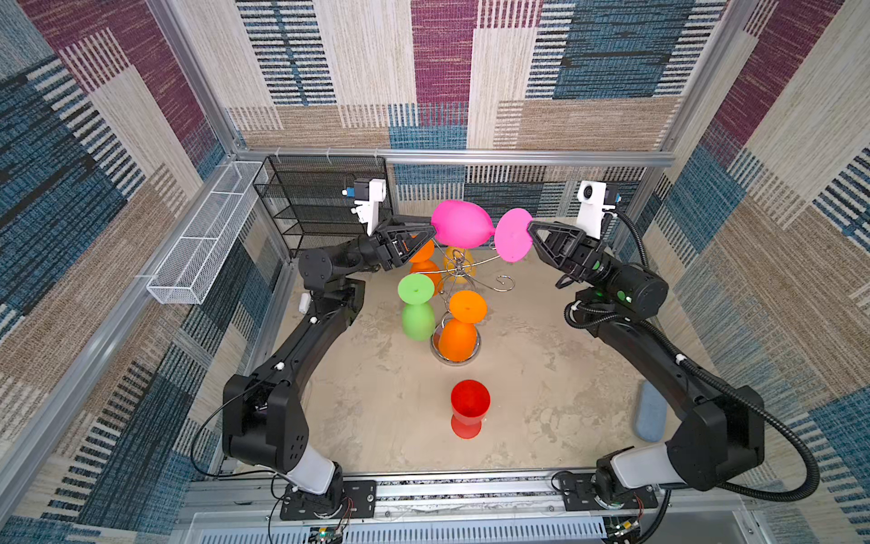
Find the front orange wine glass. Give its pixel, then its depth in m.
(457, 341), 0.730 m
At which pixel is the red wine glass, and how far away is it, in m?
(471, 400), 0.808 m
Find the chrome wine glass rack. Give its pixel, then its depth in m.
(457, 362), 0.965 m
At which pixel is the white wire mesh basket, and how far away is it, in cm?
(189, 270), 72.0 cm
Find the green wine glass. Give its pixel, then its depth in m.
(418, 322), 0.775 m
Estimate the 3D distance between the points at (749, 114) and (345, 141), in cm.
94.3
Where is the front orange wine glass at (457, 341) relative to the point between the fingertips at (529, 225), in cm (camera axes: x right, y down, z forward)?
-9.1, 20.7, 23.1
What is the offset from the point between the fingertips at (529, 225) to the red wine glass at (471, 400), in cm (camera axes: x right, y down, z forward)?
-5.6, 35.8, 30.8
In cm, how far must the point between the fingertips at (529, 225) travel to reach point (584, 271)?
10.3
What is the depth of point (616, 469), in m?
0.643
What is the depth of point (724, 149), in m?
0.794
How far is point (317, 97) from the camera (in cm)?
85.5
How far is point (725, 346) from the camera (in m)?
0.807
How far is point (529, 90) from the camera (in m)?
0.858
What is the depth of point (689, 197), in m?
0.904
